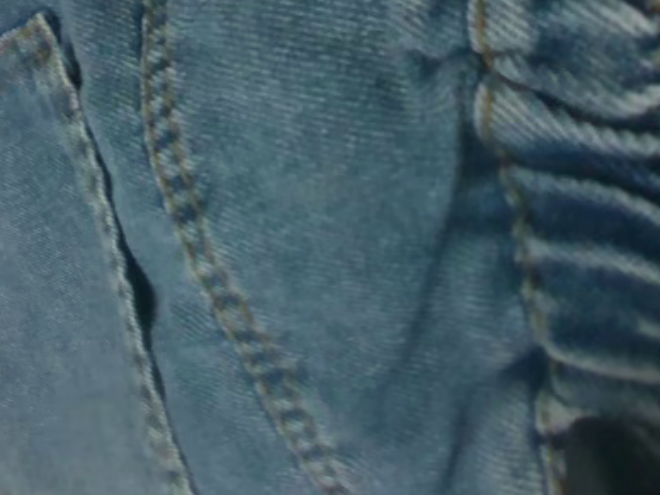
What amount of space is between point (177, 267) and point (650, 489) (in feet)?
0.31

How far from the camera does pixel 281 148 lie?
0.15 metres

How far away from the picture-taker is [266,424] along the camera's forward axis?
0.588ft

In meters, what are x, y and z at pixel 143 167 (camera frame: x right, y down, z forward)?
(-0.031, -0.013, 0.171)

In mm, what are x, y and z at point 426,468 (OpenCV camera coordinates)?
(15, 34, 161)

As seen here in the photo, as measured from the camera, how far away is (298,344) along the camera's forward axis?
0.536ft

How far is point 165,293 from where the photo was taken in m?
0.18

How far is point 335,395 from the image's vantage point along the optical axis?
16.4 centimetres

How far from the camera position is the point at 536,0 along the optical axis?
0.12 meters

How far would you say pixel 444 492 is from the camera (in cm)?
16.2

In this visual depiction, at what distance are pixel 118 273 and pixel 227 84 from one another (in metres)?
0.06

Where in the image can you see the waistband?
[650, 136]

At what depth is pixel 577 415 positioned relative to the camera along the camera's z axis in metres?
0.14
